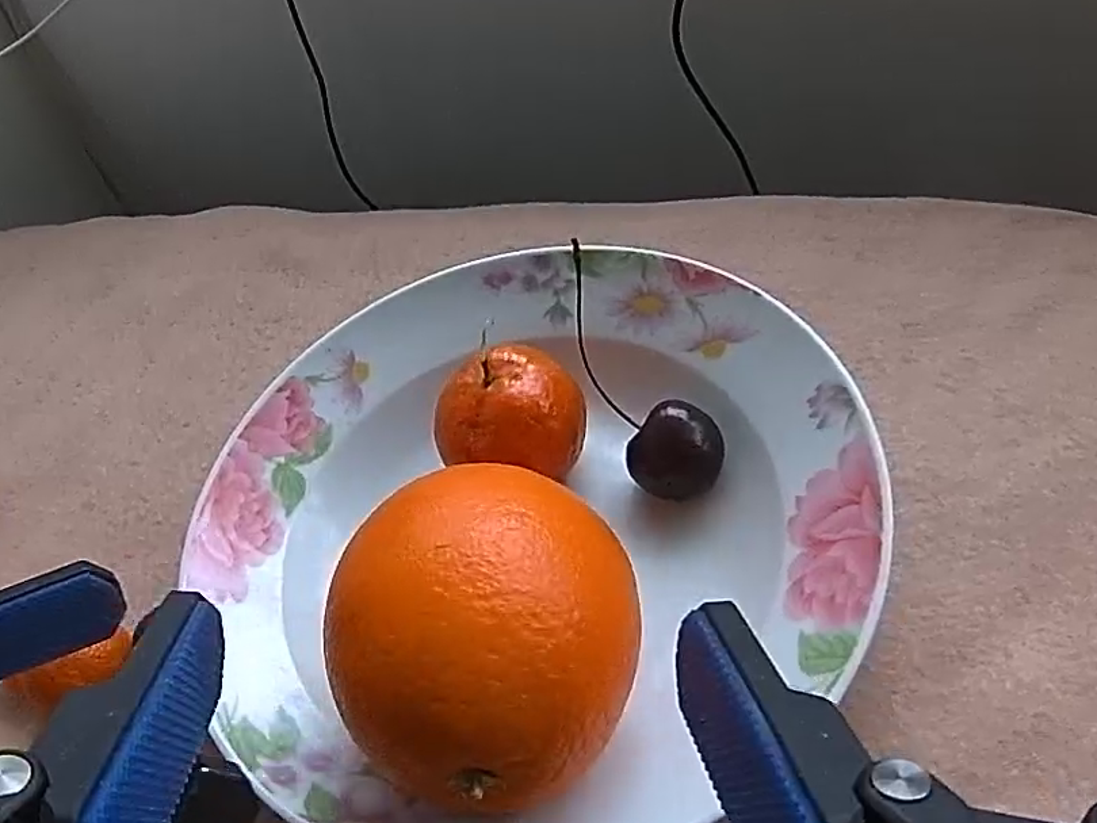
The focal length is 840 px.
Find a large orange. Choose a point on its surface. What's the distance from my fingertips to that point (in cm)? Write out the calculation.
Where the fingertips would meet: pixel (449, 627), depth: about 12.9 cm
Large orange: pixel (485, 596), depth: about 13.9 cm
Ahead = object depth - fingertip depth = 13.9 - 12.9 = 1.0 cm
Right of the fingertips: about 0.6 cm
Down from the fingertips: about -0.3 cm
Distance = sqrt(ahead^2 + right^2 + down^2) = sqrt(1.0^2 + 0.6^2 + (-0.3)^2) = 1.2 cm
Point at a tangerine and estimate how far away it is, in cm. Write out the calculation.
Position in the image: (507, 406)
Edges: (437, 397), (585, 417)
Size in the image = sqrt((585 - 437)^2 + (417 - 397)^2) = 149 px
Physical size: about 3.9 cm
Distance = focal length * physical size / size in the image = 840 * 3.9 / 149 = 22.0 cm
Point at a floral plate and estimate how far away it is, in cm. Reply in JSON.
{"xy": [792, 535], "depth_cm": 17.9}
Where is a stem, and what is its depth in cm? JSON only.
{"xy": [583, 352], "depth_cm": 24.1}
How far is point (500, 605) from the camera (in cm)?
13.8
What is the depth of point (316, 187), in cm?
54.9
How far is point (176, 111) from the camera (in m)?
0.547
